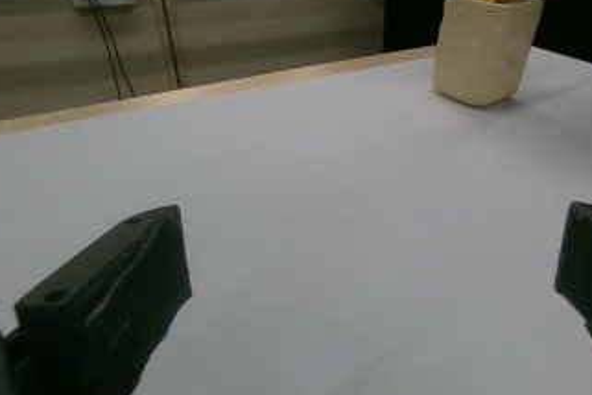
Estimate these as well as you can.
- width of the cup, in centimetres? No need to be exact. Tell me briefly.
- Measured across, the cup comes to 10 cm.
